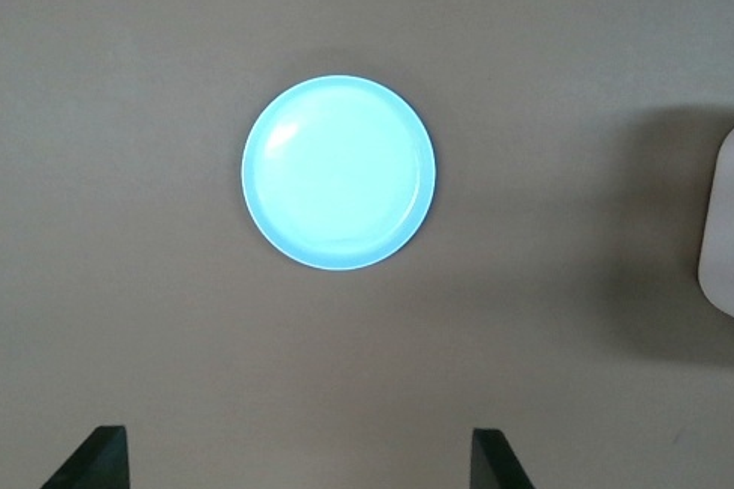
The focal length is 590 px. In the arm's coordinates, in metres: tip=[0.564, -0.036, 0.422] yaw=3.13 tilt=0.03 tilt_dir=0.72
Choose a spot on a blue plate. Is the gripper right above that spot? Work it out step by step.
Blue plate: pixel (339, 155)
Spot straight below the gripper: (336, 257)
Error right in the image ≈ 0.004 m
Error up in the image ≈ 0.100 m
Image right, in the arm's axes = (cos(yaw), sin(yaw)) = (cos(3.13), sin(3.13)) = (-1.000, 0.012)
Image up, in the arm's axes = (-sin(yaw), cos(yaw)) = (-0.012, -1.000)
Move = error right · image right + error up · image up = 0.004 · (-1.000, 0.012) + 0.100 · (-0.012, -1.000) = (-0.005, -0.100) m
Goal = tip + move = (0.564, -0.036) + (-0.005, -0.100) = (0.559, -0.136) m
Distance to move = √((-0.005)² + (-0.100)²) = 0.100 m
Lined up (within 0.02 m)? 0.100 ≥ 0.02, so no
